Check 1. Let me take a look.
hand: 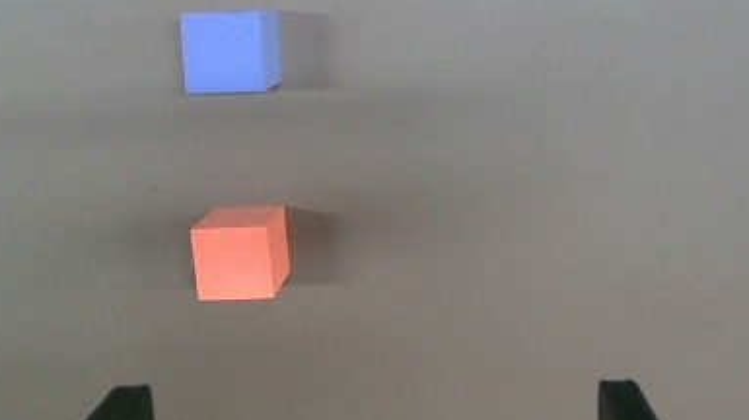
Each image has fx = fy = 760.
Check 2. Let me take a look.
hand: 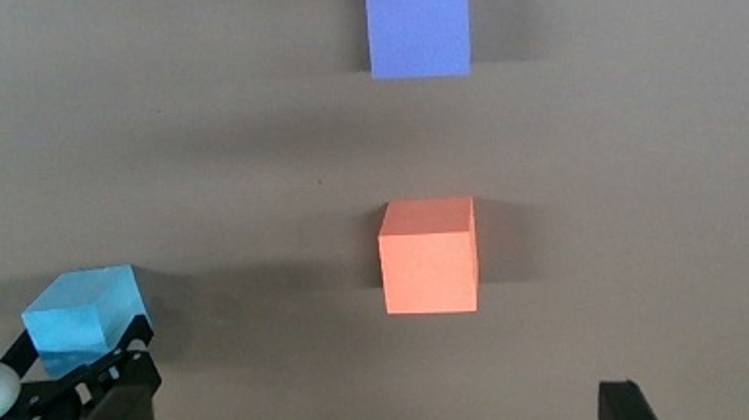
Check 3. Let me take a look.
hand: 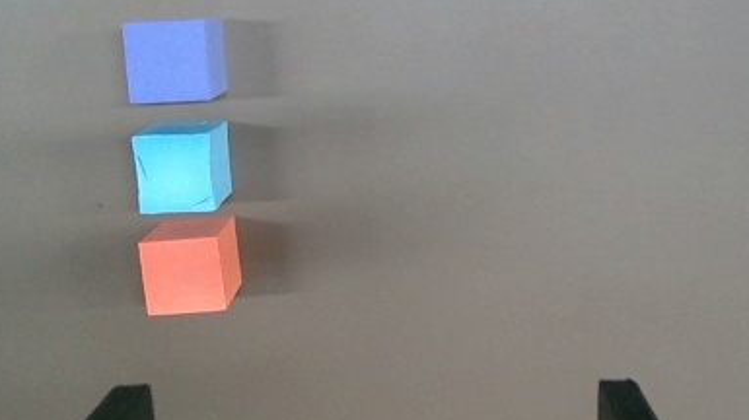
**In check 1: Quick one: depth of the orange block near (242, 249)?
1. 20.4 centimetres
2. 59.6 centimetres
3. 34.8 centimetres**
2

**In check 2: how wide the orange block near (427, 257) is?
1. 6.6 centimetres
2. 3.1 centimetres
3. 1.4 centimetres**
1

